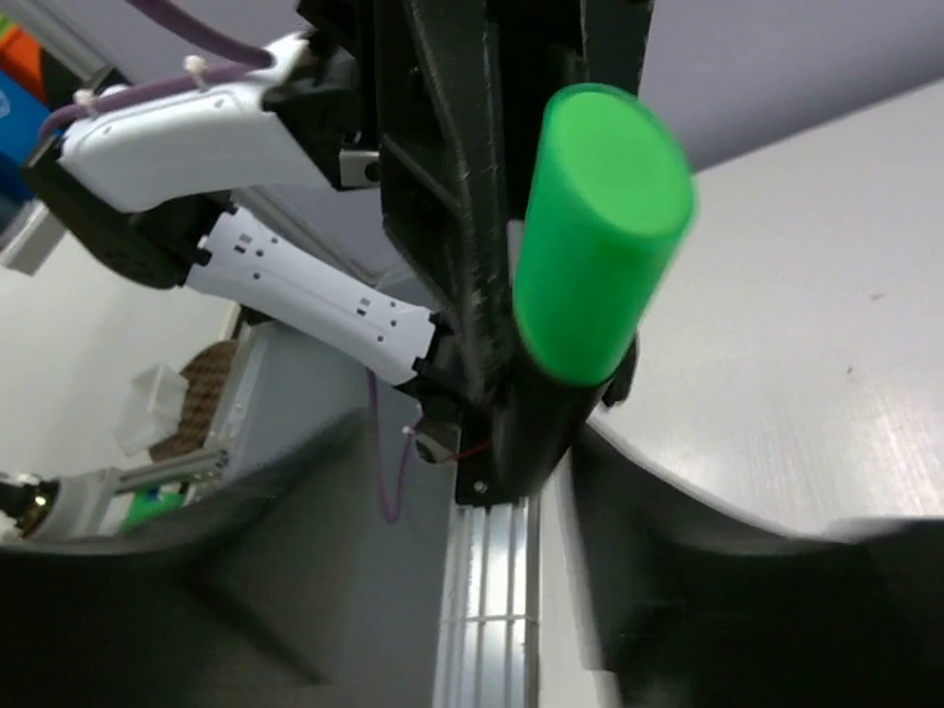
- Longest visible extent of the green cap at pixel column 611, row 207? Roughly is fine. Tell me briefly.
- Estimated 39 mm.
